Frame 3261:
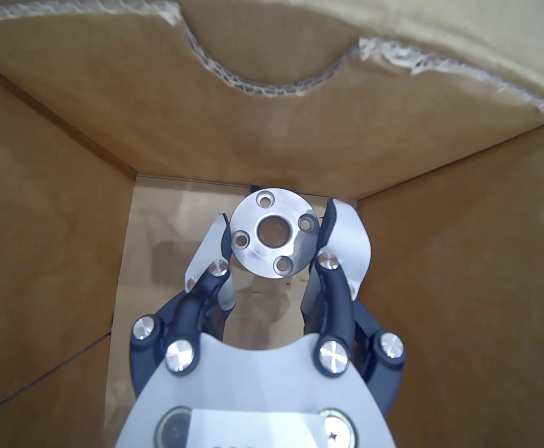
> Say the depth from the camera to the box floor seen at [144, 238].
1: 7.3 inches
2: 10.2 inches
1
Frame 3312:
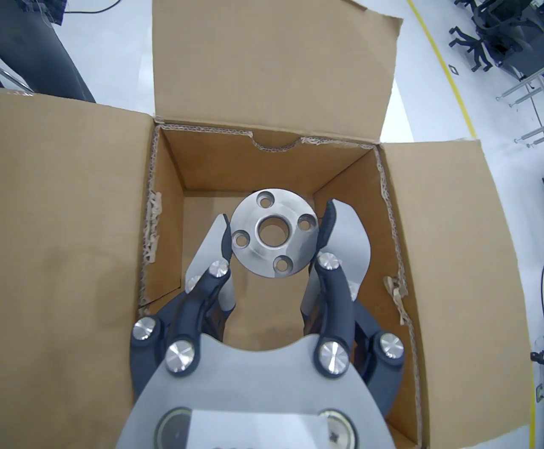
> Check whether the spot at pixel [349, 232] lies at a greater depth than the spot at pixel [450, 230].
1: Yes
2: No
2
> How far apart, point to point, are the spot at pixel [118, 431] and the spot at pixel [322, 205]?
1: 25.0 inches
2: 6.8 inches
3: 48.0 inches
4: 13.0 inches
4
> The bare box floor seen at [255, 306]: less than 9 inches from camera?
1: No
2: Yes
1
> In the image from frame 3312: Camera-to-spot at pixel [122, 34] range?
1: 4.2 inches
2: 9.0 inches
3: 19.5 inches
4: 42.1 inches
4
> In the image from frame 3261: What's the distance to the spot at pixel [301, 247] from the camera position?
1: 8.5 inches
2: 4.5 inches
2
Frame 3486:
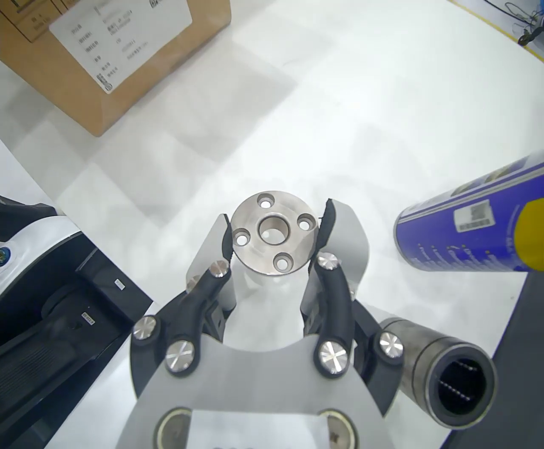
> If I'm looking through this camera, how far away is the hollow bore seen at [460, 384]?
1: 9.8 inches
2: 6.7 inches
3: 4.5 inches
3
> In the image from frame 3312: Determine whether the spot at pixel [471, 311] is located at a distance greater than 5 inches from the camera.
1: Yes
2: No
1
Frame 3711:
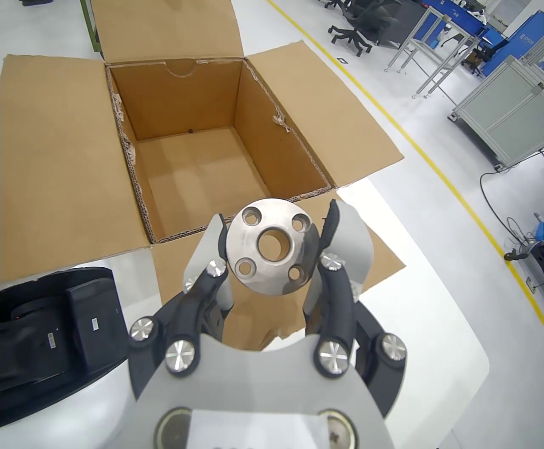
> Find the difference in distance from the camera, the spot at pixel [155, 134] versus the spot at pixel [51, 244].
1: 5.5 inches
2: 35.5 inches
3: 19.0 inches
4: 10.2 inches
4
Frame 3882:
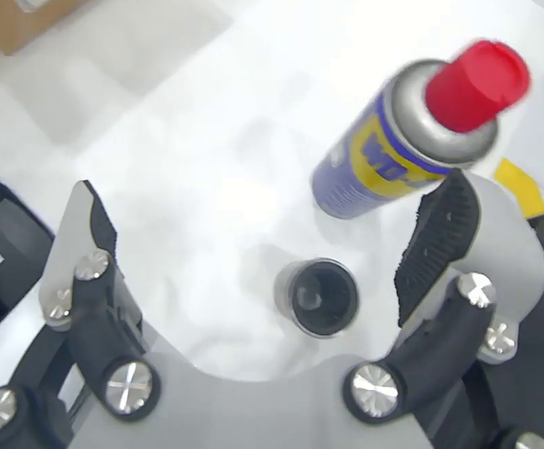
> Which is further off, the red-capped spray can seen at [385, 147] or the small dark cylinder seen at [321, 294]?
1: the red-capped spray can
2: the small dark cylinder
2
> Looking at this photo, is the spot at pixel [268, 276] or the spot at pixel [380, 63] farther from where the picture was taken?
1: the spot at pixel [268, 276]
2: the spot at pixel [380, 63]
2
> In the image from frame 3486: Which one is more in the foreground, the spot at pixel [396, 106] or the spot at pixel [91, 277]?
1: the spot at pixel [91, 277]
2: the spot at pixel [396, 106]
2
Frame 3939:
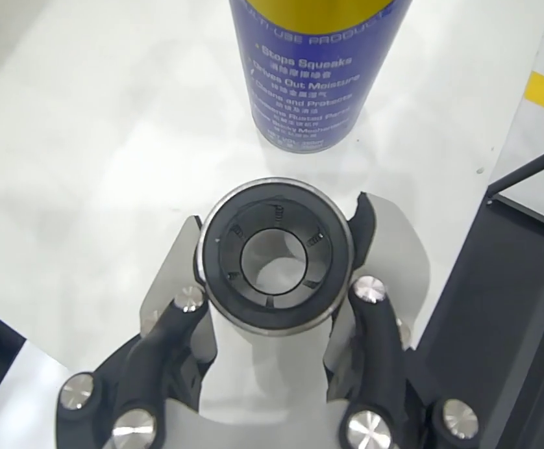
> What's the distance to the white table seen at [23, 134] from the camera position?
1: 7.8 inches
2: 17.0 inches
1
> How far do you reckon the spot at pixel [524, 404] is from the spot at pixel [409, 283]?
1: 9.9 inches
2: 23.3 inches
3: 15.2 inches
3
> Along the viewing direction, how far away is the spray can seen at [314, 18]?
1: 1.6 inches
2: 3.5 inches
2
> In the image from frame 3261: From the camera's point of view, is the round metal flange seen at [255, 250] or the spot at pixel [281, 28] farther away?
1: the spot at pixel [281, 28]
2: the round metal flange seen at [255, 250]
2
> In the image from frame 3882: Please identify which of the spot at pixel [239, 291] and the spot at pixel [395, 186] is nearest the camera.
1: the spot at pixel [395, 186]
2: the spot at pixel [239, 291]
1
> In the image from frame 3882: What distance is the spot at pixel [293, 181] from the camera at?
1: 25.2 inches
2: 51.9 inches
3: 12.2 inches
3
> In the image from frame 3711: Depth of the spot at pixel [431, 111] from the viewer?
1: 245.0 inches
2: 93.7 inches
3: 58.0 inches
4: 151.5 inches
2
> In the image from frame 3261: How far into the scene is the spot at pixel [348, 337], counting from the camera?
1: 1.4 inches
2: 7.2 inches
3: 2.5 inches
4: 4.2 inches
3
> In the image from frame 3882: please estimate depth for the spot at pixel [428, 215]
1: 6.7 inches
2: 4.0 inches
2
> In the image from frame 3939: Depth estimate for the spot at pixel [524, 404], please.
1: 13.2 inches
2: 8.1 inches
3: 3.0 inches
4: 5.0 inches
1
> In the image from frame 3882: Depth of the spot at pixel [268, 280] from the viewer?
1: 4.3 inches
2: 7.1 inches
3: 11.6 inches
3
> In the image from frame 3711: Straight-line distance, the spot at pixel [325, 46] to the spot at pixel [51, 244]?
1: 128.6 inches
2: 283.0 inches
1
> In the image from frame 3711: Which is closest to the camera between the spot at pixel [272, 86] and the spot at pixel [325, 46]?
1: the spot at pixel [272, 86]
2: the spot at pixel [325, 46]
1
